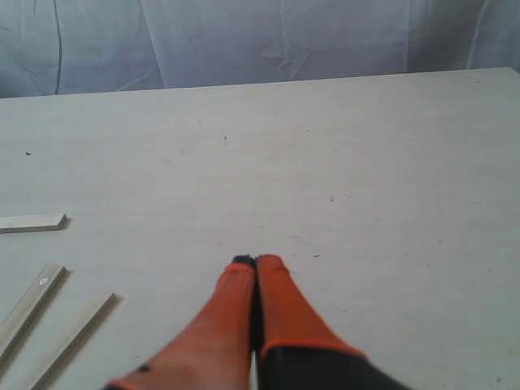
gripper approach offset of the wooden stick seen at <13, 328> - 15.6 cm
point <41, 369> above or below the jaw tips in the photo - Below
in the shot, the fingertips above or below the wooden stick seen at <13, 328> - Above
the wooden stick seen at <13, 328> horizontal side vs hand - Left
